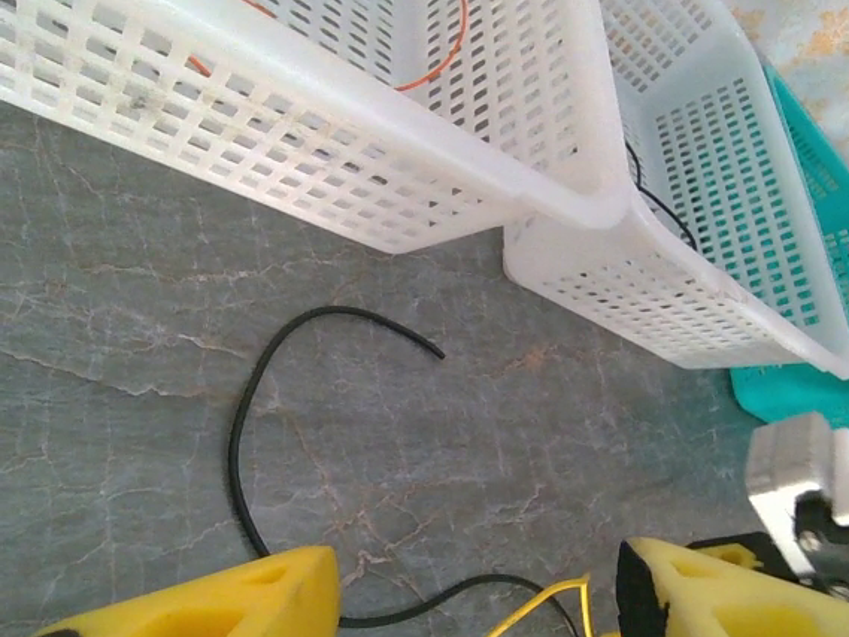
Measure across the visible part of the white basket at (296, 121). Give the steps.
True size ≈ 19.9 cm
Opposite edges: (61, 123), (618, 123)
Size in the image = 618 - 61 = 557 px
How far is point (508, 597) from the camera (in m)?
0.258
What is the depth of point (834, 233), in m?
0.677
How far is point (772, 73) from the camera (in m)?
0.552
